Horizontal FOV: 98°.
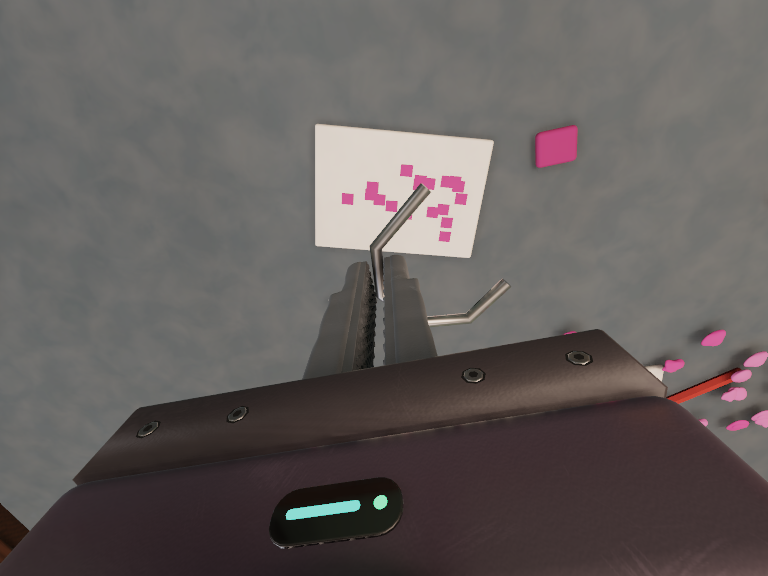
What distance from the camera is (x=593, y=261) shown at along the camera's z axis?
0.44 meters

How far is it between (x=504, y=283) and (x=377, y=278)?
70 millimetres

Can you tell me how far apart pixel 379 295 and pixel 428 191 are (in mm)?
62

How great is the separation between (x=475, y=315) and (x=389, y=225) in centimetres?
7.3

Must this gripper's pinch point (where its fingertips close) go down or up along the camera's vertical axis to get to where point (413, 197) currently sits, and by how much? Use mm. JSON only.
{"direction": "up", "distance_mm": 39}

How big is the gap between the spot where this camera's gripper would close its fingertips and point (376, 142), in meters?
0.24

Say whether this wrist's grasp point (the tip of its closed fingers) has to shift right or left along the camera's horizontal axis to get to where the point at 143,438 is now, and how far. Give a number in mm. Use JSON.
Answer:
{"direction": "left", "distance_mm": 49}

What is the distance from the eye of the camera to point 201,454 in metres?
0.06

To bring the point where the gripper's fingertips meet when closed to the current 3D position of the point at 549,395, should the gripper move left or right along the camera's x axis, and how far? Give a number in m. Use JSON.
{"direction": "right", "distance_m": 0.031}

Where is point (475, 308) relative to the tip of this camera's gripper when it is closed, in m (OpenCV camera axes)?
(0.055, 0.017, 0.006)

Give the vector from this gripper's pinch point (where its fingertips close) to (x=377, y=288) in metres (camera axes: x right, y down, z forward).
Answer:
(-0.001, 0.005, -0.001)

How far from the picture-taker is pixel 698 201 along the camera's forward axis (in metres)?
0.41

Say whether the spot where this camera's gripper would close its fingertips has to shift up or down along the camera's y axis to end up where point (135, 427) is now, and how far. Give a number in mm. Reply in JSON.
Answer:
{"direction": "down", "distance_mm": 36}

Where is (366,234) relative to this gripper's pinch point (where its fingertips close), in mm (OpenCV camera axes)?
(-20, -61, 228)

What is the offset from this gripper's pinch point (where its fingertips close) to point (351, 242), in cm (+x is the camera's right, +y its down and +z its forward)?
(-3.9, -5.2, 23.3)

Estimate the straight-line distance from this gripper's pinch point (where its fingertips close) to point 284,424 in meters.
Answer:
0.12

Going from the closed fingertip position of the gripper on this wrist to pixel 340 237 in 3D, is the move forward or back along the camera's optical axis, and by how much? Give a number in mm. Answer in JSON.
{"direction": "forward", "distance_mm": 230}

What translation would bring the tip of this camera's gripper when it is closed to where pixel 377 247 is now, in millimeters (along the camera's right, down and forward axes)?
(-1, -16, -12)

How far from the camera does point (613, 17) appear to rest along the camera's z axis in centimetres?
33.0

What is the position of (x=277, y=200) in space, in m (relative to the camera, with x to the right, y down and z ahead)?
(-0.129, -0.106, 0.402)
